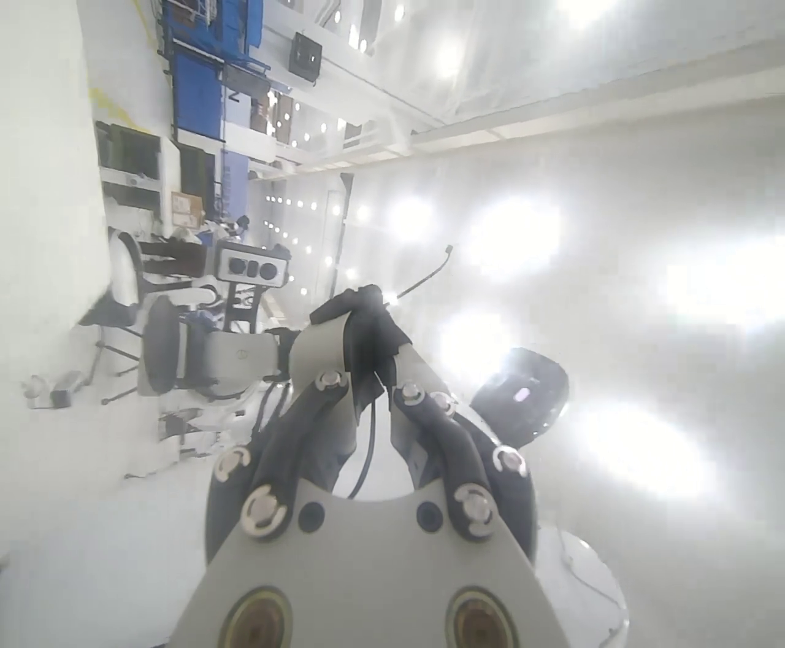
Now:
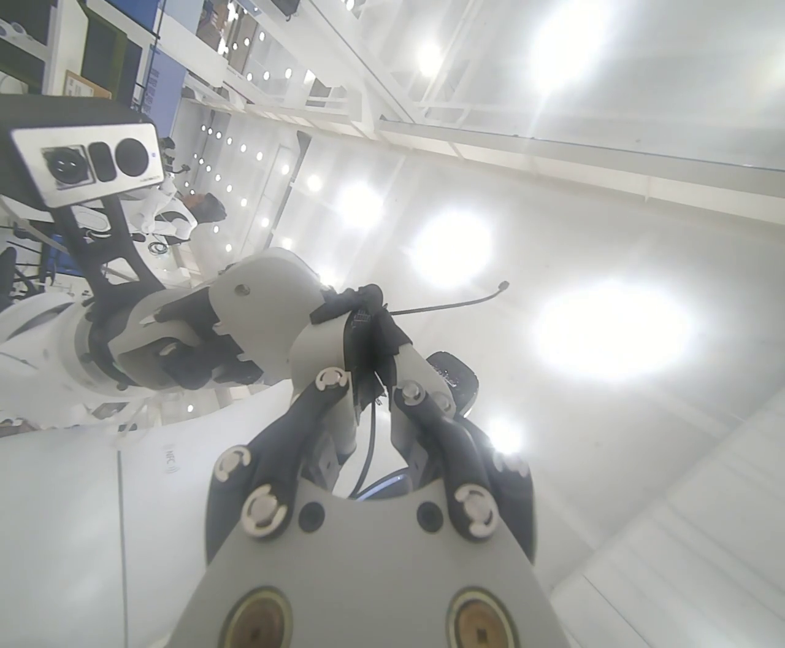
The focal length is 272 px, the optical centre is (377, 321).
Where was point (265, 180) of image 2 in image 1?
[322, 224]
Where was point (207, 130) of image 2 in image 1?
[271, 199]
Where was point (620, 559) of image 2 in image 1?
out of view
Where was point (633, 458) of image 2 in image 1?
out of view
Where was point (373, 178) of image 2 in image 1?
[416, 191]
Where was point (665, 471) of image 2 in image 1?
out of view
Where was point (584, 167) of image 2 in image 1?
[663, 94]
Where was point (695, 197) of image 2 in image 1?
out of view
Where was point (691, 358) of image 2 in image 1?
out of view
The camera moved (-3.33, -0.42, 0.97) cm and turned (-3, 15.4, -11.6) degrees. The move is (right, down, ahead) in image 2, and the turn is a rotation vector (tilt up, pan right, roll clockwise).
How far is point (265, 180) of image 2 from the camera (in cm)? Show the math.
Match in image 1: (322, 224)
Lens distortion: small
Corrected for the turn = (322, 224) rotated by (3, -15.4, 11.6) degrees = (263, 180)
Disparity in x = 263 - 265 = -2 px, too small to triangulate
Estimated depth ≈ 563.7 cm
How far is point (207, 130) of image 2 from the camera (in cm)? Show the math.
Match in image 1: (271, 199)
Lens distortion: small
Corrected for the turn = (271, 199) rotated by (3, -15.4, 11.6) degrees = (206, 131)
Disparity in x = 206 - 207 = -1 px, too small to triangulate
Estimated depth ≈ 606.3 cm
